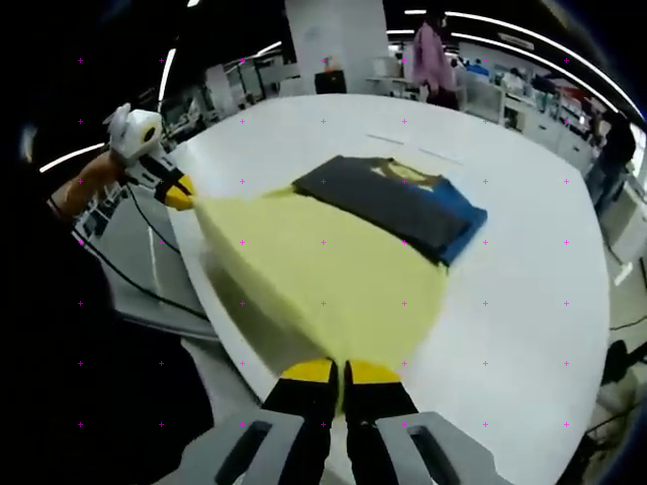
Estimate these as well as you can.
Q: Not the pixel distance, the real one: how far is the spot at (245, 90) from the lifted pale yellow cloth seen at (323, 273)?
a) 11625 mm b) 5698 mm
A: b
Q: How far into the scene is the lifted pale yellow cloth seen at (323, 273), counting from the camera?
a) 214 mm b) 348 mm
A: a
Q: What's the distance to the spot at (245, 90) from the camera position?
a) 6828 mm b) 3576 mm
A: b
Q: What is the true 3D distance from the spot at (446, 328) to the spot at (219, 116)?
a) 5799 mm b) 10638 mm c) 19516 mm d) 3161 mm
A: a
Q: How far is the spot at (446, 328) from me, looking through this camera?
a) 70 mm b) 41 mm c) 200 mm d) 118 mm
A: c
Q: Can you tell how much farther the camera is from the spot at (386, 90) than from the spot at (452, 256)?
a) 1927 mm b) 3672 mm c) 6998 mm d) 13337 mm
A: a
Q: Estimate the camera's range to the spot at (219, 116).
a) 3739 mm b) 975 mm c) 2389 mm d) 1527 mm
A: a
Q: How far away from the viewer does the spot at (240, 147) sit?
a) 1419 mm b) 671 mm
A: b
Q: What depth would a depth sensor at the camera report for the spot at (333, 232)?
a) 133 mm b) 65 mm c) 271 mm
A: c
